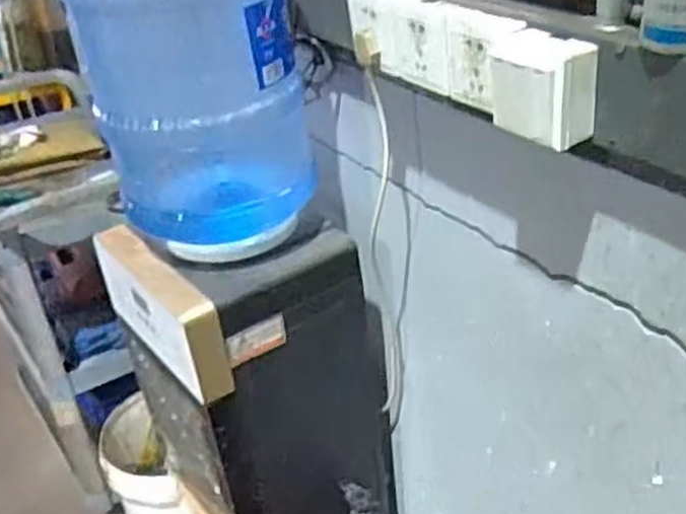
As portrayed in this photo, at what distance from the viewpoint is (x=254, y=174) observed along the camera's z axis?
3.430ft

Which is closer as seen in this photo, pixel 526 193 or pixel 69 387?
pixel 526 193

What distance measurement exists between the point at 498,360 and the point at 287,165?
38.3 cm

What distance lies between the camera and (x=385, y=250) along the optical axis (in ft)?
3.873

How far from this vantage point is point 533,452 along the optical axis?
104.4 centimetres

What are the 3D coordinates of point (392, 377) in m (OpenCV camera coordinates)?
(0.082, 0.200, 1.315)

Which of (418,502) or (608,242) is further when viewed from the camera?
(418,502)

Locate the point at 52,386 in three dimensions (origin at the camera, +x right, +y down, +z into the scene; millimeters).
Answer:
(-623, 280, 1776)

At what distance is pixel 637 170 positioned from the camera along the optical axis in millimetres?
708

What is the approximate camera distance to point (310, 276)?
3.640ft

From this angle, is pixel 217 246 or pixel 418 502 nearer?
pixel 217 246

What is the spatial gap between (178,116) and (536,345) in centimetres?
51.3

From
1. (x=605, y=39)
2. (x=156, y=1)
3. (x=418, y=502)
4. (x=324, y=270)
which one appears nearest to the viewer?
(x=605, y=39)

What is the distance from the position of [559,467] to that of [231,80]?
63.3 cm

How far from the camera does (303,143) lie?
3.540 ft

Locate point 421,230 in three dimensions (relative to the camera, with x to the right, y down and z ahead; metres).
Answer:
(0.109, -0.036, 1.089)

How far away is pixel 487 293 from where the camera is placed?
100.0 centimetres

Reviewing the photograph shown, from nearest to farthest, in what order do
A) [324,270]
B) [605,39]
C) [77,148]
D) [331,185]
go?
[605,39], [324,270], [331,185], [77,148]

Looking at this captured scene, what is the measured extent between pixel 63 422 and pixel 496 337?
119.8cm

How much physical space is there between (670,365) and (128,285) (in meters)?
0.765

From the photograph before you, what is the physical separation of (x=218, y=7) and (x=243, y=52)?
2.36 inches

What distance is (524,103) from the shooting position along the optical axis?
692 mm

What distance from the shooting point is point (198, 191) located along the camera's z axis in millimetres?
1037
